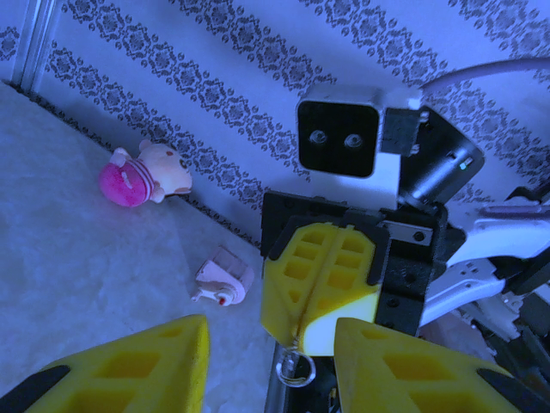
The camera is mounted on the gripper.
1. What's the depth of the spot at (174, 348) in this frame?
Its depth is about 2.8 inches.
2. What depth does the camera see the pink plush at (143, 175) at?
Depth: 23.4 inches.
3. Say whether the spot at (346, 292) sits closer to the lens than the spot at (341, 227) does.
Yes.
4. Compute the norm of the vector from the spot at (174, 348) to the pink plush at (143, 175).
roughly 22.4 inches
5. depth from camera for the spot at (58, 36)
27.1 inches from the camera.
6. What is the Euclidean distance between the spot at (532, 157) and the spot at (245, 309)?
24.6 inches or so.
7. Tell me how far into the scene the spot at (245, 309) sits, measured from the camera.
It's about 23.4 inches away.
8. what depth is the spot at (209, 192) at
The spot at (209, 192) sits about 31.1 inches away.
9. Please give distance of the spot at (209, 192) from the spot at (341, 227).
About 25.4 inches, straight-line.
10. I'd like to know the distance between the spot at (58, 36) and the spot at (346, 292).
The distance is about 32.3 inches.
